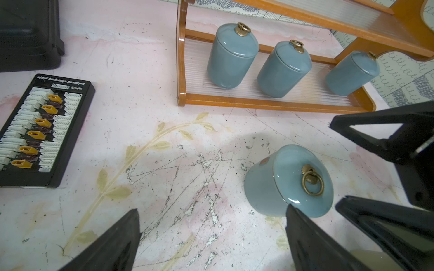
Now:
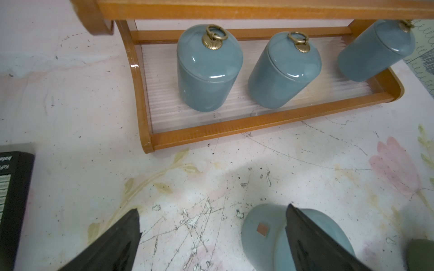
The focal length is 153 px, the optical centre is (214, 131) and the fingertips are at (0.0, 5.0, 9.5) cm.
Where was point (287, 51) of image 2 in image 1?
[289, 51]
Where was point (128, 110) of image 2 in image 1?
[166, 78]
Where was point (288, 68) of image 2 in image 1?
[290, 62]
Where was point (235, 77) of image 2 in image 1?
[252, 59]
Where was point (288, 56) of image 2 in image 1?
[290, 54]
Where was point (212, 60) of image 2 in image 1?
[239, 42]
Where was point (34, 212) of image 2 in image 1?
[89, 127]
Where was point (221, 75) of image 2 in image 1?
[243, 54]
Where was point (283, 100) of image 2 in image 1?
[283, 91]
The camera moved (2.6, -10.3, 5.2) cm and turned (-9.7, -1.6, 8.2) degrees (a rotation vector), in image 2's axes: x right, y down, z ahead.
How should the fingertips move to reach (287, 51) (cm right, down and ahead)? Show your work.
In image 1: (289, 51)
Lens distortion: small
Without the rotation = (289, 51) rotated by (9.7, 1.6, -8.2) degrees = (288, 1)
Disparity in y = 1 − 51 = -50 px
Pixels from centre = 1 − 131 = -130 px
Depth = (focal length × move down − pixels from centre × move ahead) ÷ disparity = (153 × (-10.3) − (-130) × 5.2) ÷ (-50) = (-1575.9 − (-676)) ÷ (-50) = -899.9 ÷ (-50) = 18.0 cm
Right of the camera ≈ 8.7 cm
Down from the camera ≈ -8.9 cm
Offset = (right, down, depth) − fingertips = (8.7, -8.9, 18.0) − (0.0, 5.0, 9.5) = (8.7, -13.9, 8.5) cm
Between the fingers? no
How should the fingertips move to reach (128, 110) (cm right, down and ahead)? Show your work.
In image 1: (166, 78)
Lens distortion: small
Without the rotation = (166, 78) rotated by (9.7, 1.6, -8.2) degrees = (158, 56)
Disparity in y = 56 − 110 = -54 px
Pixels from centre = 56 − 131 = -75 px
Depth = (focal length × move down − pixels from centre × move ahead) ÷ disparity = (153 × (-10.3) − (-75) × 5.2) ÷ (-54) = (-1575.9 − (-390)) ÷ (-54) = -1185.9 ÷ (-54) = 22.0 cm
Right of the camera ≈ -12.4 cm
Down from the camera ≈ -2.8 cm
Offset = (right, down, depth) − fingertips = (-12.4, -2.8, 22.0) − (0.0, 5.0, 9.5) = (-12.4, -7.8, 12.5) cm
Between the fingers? no
